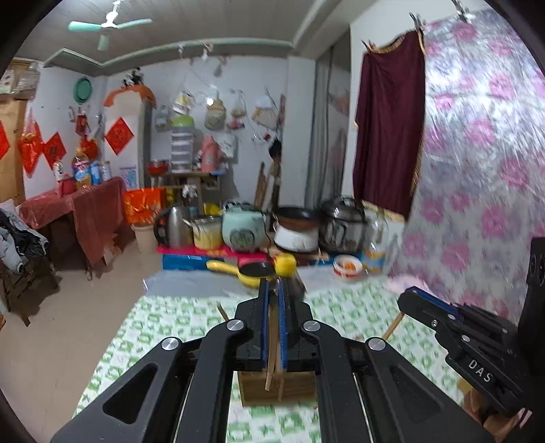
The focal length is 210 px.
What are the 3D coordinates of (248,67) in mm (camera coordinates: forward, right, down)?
(1913, -300, -1953)

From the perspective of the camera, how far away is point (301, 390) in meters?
0.294

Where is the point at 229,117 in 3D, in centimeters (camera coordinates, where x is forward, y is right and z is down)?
(213.5, -51.0, -132.5)

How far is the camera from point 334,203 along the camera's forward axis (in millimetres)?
1081

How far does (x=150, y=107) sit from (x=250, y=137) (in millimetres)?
1329

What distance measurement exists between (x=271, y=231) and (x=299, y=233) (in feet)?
0.665

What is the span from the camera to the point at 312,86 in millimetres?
1927

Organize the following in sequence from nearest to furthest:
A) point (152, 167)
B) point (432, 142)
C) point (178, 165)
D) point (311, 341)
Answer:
point (311, 341), point (432, 142), point (152, 167), point (178, 165)

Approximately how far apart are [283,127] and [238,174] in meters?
0.769

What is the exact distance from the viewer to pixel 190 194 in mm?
1956

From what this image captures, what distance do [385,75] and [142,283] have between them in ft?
7.047

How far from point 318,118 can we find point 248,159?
964mm

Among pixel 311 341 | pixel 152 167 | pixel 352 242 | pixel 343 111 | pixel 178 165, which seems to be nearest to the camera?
pixel 311 341

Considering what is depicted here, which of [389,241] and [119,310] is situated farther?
[119,310]

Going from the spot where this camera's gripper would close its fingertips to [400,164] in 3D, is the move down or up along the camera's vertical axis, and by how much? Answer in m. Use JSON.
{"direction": "up", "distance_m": 0.327}

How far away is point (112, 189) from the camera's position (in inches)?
58.14

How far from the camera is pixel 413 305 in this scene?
0.128m

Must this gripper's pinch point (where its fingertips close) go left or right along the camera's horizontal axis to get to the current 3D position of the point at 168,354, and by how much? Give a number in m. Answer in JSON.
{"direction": "left", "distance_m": 0.038}

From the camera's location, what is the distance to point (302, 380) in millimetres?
284

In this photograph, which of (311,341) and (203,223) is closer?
(311,341)

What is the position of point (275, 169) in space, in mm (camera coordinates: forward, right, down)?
(2361, 23, -727)

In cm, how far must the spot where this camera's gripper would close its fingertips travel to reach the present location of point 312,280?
70.9

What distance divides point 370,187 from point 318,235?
0.403m

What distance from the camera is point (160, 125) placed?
2.002m

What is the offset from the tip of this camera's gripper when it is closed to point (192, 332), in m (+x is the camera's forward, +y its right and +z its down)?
(0.347, -0.214, 0.230)

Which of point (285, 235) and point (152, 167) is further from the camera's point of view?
point (152, 167)

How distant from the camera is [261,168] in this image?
2419 mm
